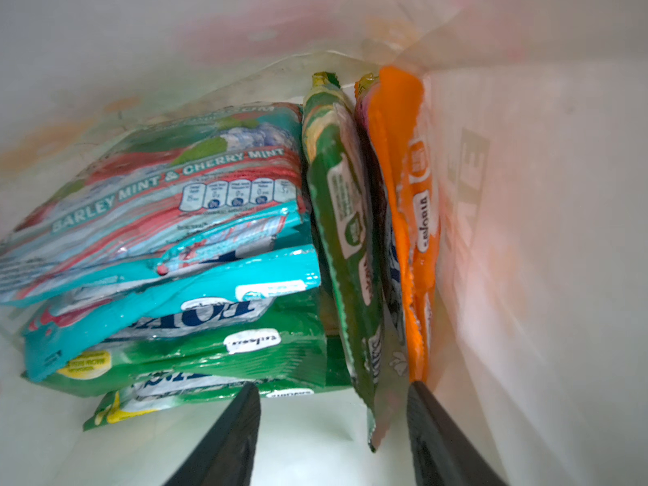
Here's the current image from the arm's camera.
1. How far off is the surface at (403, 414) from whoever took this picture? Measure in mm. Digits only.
136
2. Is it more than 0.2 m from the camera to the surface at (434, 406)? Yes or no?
No
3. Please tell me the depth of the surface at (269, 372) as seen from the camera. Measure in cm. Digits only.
13.3
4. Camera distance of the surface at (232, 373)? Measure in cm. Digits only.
13.3
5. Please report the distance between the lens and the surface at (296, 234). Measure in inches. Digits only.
4.4
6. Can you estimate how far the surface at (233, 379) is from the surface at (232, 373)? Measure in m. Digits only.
0.011
